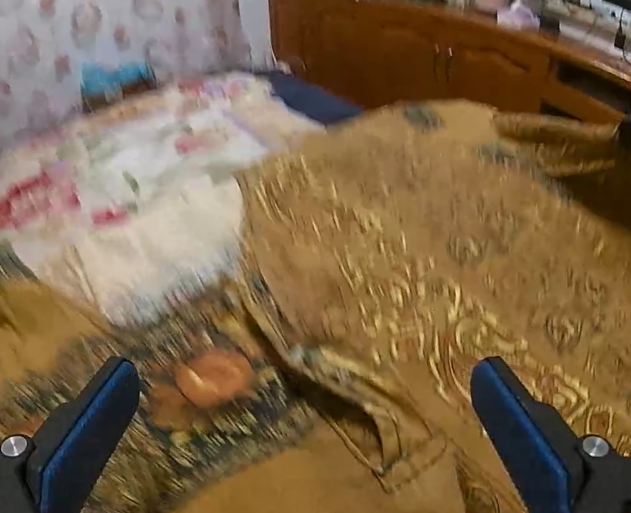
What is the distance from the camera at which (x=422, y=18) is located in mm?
1206

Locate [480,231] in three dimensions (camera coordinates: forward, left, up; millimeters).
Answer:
(221, -97, 15)

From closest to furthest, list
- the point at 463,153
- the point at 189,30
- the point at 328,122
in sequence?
the point at 463,153
the point at 328,122
the point at 189,30

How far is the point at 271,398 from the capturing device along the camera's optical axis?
146mm

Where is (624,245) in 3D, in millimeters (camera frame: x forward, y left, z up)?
(205, -203, 7)

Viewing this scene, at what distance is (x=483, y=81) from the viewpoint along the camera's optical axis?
1145mm

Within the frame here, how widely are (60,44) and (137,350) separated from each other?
1.802 meters

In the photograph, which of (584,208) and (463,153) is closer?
(584,208)

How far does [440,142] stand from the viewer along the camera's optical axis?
0.297 metres

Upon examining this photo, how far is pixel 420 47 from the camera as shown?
4.192 ft

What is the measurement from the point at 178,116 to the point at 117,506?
105.0cm

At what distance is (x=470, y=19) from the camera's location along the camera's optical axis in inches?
42.63

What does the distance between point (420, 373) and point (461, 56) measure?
131.7 centimetres

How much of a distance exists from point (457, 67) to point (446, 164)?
1.158 m

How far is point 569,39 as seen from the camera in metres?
1.022

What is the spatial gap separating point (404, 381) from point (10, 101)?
1.898 metres

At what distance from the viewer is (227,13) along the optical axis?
5.509ft

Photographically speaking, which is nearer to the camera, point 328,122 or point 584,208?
point 584,208

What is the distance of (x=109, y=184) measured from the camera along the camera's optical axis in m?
0.760

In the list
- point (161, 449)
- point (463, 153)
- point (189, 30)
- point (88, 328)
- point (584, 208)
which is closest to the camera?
point (161, 449)

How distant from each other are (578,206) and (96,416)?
290 mm

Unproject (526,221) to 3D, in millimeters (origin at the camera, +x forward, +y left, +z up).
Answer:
(226, -132, 22)
